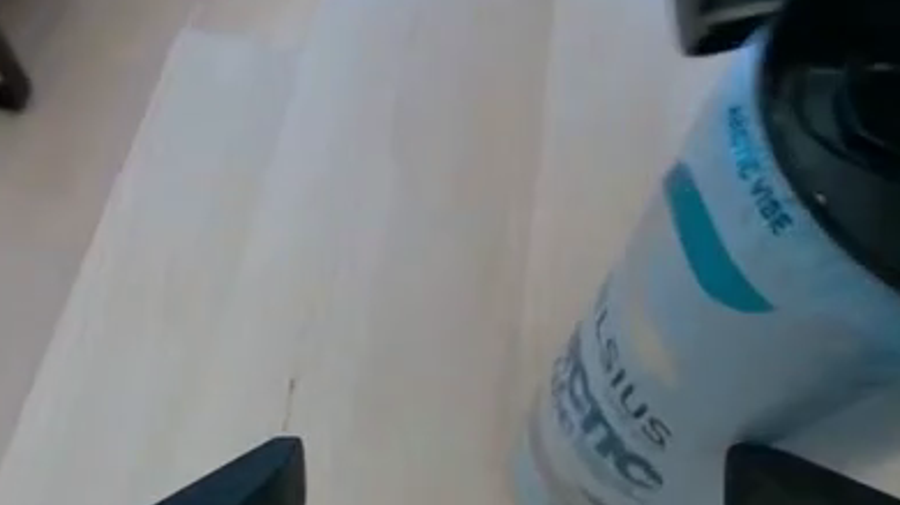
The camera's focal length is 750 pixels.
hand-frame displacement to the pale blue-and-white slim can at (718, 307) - 2.6 cm to the right / 2.5 cm up / 0.1 cm back
